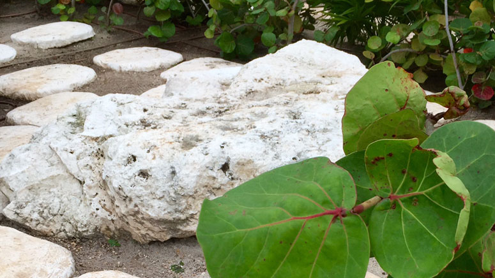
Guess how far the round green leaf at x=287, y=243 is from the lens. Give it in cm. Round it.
About 86cm.
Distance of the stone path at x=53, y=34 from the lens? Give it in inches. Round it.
About 164in.
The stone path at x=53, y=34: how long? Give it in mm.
About 364mm.
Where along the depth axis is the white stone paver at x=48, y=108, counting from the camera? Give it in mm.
About 3192mm.
